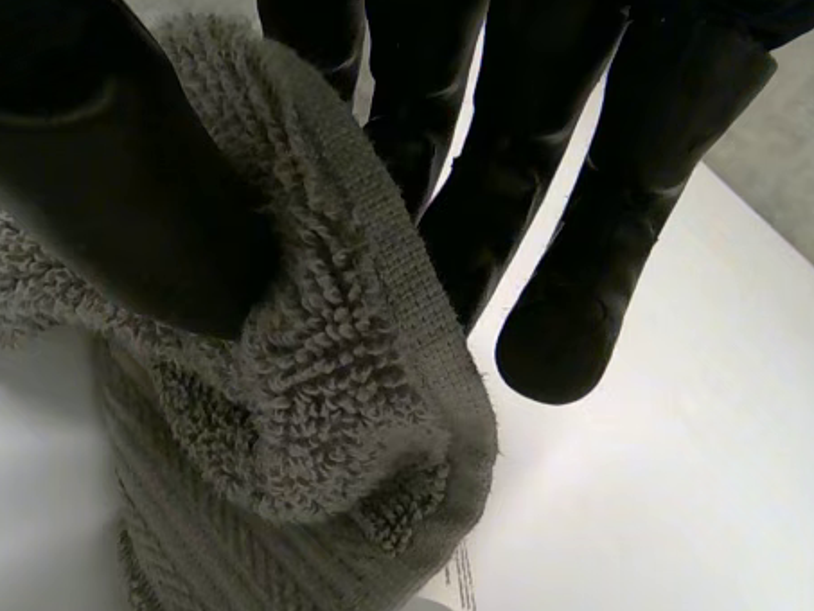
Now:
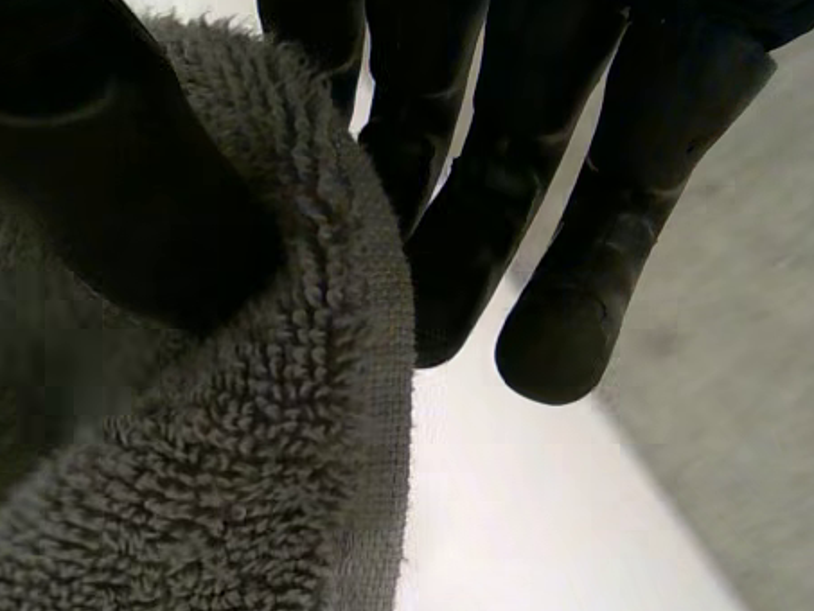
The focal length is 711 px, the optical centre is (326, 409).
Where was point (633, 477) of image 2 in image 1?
[730, 204]
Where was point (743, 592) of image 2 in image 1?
out of view
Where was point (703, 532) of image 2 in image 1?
[811, 247]
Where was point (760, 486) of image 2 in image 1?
out of view
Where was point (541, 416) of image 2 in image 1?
hidden
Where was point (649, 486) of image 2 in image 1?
[748, 212]
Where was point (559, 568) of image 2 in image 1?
[670, 265]
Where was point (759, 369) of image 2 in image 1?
out of view
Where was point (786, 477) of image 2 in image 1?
out of view
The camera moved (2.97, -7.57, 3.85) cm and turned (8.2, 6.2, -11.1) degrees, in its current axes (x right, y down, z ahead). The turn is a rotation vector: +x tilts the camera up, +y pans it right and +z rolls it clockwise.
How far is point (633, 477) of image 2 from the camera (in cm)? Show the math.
In image 1: (730, 204)
Lens distortion: small
Without the rotation = (730, 204) rotated by (-8.2, -6.2, 11.1) degrees = (646, 385)
Disparity in y = 385 − 477 = -92 px
Pixels from centre = 385 − 409 = -24 px
Depth = (focal length × move down − pixels from centre × move ahead) / disparity = (711 × (-7.57) − (-24) × 3.85) / (-92) = (-5382.27 − (-92.4)) / (-92) = -5289.87 / (-92) = 57.5 cm
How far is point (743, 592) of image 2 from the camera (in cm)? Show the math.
In image 1: out of view, so can't triangulate
Estimated depth ≈ 55.9 cm
